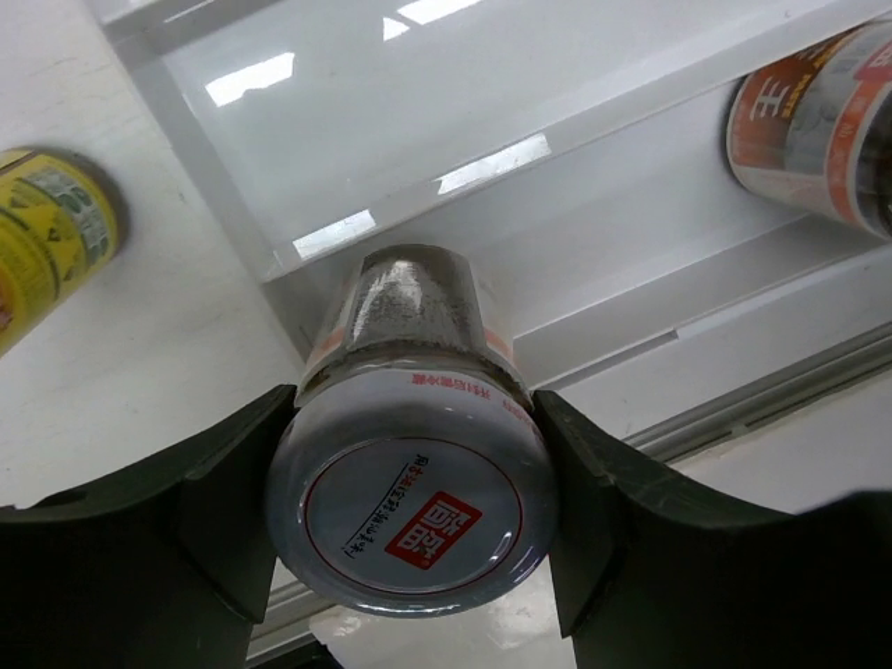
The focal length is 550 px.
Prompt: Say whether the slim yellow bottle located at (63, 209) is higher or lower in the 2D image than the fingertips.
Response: The slim yellow bottle located at (63, 209) is higher in the 2D image.

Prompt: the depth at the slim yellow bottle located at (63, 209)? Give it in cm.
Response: Depth: 15.2 centimetres.

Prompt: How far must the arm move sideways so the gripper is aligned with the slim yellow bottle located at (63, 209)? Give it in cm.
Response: Estimate: 10.0 centimetres left.

